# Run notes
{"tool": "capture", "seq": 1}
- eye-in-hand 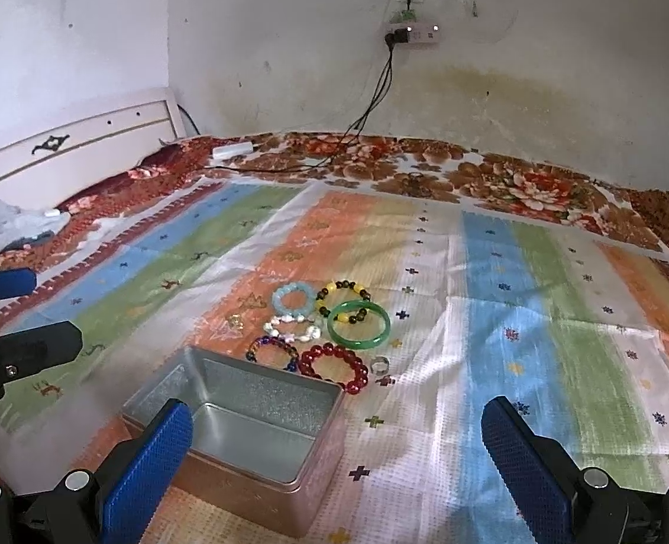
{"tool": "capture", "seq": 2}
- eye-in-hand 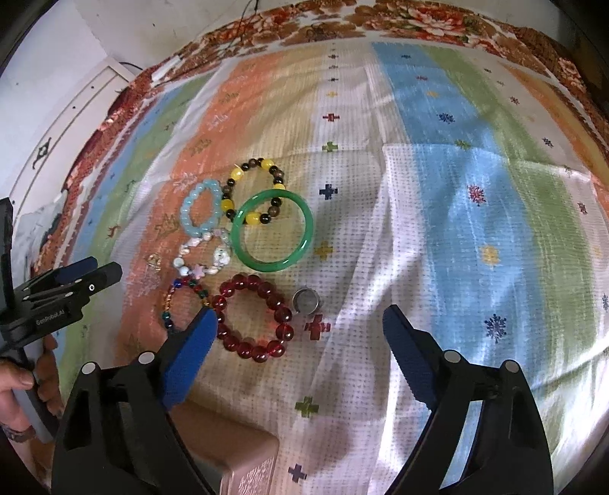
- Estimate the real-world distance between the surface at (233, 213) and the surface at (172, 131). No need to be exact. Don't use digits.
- two hundred ninety-two millimetres
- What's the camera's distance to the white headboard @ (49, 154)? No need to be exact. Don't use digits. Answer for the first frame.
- eight hundred nineteen millimetres
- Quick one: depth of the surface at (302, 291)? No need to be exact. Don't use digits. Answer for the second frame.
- one hundred seventy-two millimetres
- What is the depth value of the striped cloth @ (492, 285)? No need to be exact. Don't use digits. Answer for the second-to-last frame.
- five hundred four millimetres
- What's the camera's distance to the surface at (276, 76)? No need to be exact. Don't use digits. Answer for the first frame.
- one thousand one hundred fifty-six millimetres
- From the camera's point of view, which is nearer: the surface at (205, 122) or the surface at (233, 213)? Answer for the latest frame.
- the surface at (233, 213)
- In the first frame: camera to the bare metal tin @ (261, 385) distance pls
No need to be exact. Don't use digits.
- two hundred sixty-eight millimetres
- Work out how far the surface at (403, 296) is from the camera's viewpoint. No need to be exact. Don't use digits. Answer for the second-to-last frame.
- four hundred seventy-three millimetres
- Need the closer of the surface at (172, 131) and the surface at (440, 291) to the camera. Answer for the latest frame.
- the surface at (440, 291)
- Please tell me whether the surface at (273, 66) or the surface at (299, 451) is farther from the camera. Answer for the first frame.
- the surface at (273, 66)
